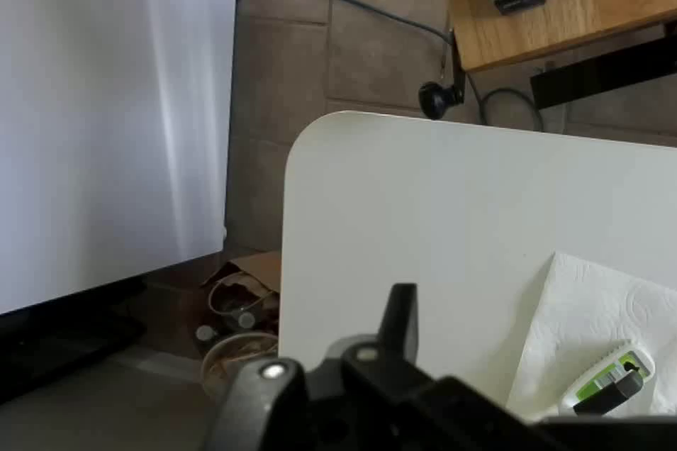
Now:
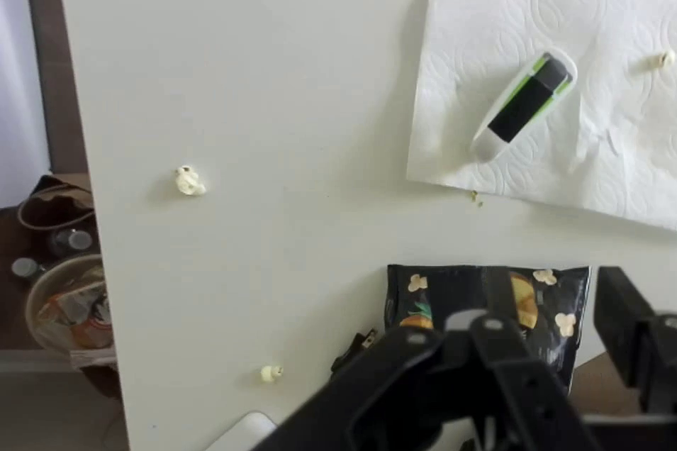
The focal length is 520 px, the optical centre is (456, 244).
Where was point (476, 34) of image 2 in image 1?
[578, 314]
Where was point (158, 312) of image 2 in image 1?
hidden
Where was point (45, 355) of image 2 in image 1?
[196, 365]
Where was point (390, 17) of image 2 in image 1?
[512, 289]
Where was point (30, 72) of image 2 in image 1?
[221, 146]
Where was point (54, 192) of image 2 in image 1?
[233, 279]
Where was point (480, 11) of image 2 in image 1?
[584, 299]
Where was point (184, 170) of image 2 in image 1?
hidden
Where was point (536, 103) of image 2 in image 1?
[614, 403]
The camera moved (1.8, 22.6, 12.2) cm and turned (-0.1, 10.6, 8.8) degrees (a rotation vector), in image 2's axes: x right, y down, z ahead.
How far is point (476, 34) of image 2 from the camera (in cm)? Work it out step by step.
In image 1: (578, 314)
Lens distortion: small
Corrected for the turn = (578, 314) rotated by (0.1, -10.6, -8.8) degrees = (489, 299)
Disparity in y = 299 - 34 = 265 px
Pixels from centre = 299 - 244 = 55 px
Depth = (focal length · move down - pixels from centre · move ahead) / disparity = (520 · 22.6 - 55 · 12.2) / 265 = (11752 - 671) / 265 = 11081 / 265 = 41.8 cm
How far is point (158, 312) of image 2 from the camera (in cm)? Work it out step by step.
In image 1: hidden, so can't triangulate
Depth ≈ 48.0 cm
